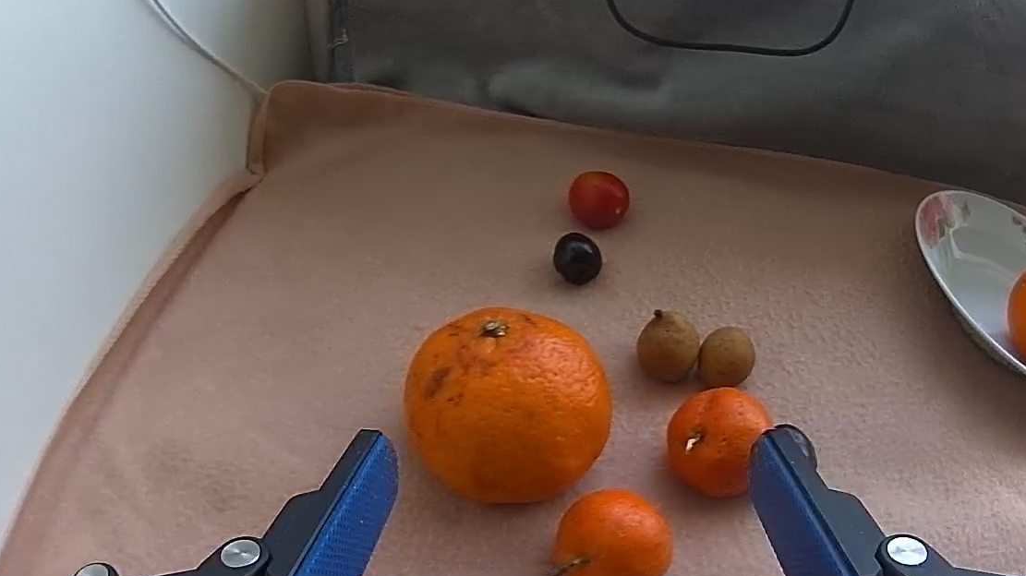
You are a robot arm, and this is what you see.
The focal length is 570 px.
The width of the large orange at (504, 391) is 7 centimeters.
